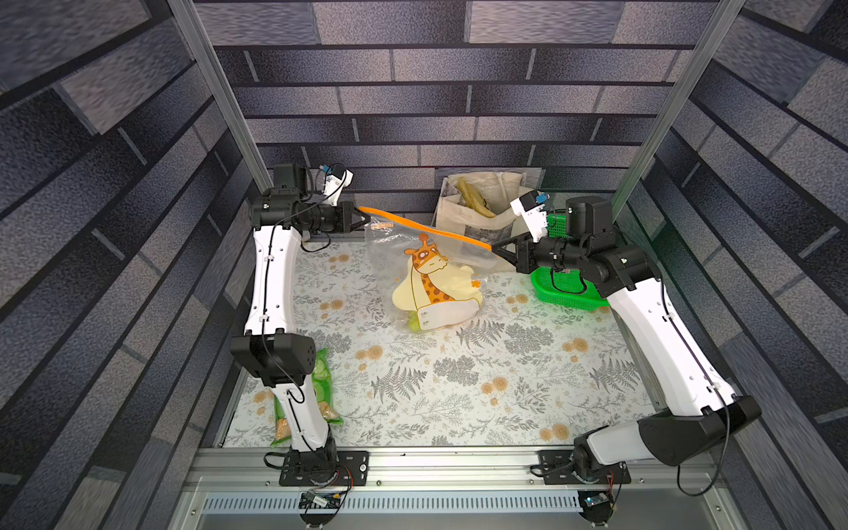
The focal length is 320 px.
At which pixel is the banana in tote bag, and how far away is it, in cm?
(473, 198), 96.5 cm
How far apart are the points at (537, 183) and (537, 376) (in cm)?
63.2
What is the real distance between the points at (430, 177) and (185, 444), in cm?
97.0
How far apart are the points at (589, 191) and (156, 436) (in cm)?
135.4
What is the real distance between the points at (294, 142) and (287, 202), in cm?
53.0
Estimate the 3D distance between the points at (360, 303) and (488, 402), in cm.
50.1
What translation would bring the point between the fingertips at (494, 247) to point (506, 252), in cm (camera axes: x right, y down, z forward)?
2.3, 1.1, -1.1
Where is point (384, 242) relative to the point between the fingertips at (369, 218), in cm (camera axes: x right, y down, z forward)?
3.3, 5.4, 3.5
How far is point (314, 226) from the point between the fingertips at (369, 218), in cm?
15.2
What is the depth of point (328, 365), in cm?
92.3
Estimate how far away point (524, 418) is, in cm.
83.0
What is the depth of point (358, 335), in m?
0.984
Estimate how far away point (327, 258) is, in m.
1.182
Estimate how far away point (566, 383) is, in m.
0.885
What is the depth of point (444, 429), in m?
0.812
